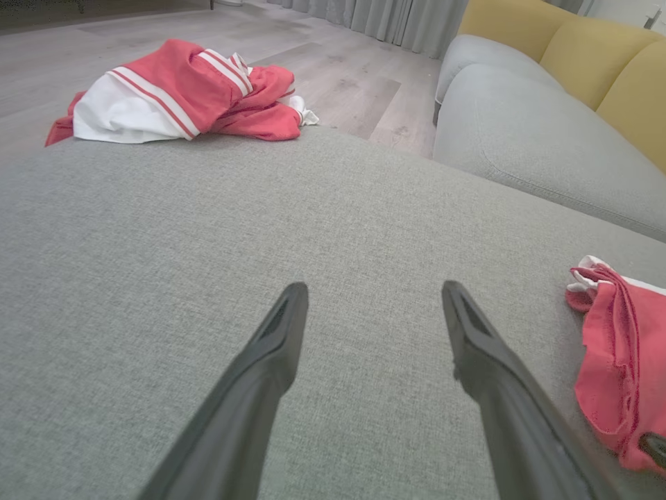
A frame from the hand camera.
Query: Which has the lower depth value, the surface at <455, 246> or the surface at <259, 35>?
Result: surface at <455, 246>
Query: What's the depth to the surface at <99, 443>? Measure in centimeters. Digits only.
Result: 15.2
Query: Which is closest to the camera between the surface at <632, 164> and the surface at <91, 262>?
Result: surface at <91, 262>
